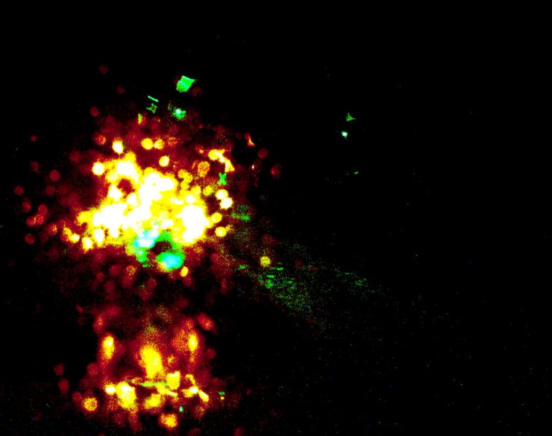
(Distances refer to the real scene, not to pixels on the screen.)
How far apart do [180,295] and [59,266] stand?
114 inches

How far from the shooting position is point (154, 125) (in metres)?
52.1

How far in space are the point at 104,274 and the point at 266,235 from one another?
6.28 meters

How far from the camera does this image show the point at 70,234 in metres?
15.6

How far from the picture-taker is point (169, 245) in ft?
26.1

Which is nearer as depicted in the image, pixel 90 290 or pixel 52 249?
pixel 90 290

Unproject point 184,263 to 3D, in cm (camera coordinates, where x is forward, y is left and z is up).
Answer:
(827, 145, -75)

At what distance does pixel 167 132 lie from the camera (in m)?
52.1

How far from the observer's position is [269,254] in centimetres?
1064

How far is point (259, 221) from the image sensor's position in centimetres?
1598

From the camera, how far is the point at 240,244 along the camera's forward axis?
1215cm

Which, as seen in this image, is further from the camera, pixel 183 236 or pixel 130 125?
pixel 130 125

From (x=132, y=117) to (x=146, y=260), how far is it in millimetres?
47265

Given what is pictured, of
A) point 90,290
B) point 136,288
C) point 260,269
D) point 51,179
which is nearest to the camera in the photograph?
point 90,290

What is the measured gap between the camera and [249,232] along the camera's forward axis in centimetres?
1509

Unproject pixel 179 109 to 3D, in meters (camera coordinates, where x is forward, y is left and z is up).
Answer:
(52.29, 9.81, 11.26)

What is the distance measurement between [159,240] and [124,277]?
0.82 meters

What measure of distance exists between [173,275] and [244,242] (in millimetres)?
4336

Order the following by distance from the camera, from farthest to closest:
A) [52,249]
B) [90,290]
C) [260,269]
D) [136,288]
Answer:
[52,249]
[260,269]
[136,288]
[90,290]

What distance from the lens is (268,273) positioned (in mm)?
8341

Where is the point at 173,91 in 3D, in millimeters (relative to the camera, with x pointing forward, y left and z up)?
(54700, 10965, 13905)

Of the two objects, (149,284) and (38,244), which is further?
(38,244)

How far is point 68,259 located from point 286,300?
540 centimetres
